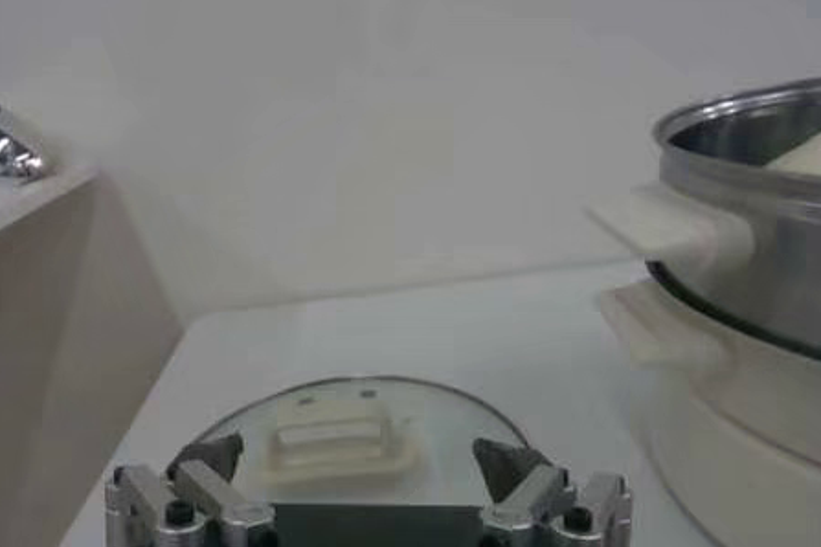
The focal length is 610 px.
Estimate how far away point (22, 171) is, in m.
0.626
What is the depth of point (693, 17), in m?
0.589
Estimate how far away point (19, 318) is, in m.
0.780
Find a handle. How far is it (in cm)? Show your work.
Pixel: (676, 230)
Edge pixels: (609, 202), (746, 260)
Size in the image = sqrt((746 - 609)^2 + (260 - 202)^2) = 149 px
Physical size: about 7.1 cm
Distance = focal length * physical size / size in the image = 610 * 7.1 / 149 = 29.1 cm
